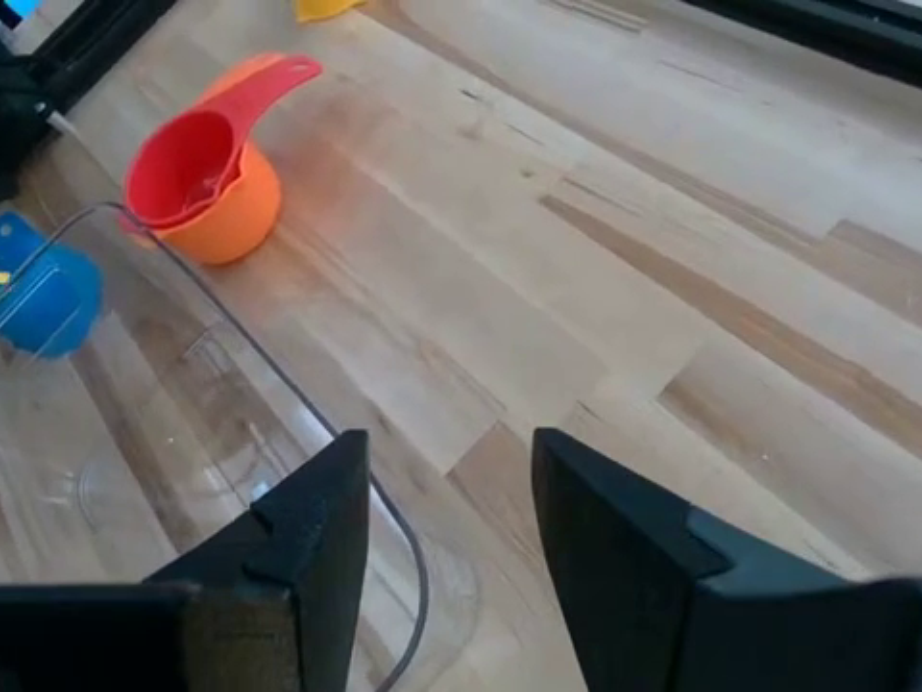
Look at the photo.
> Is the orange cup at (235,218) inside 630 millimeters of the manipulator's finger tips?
yes
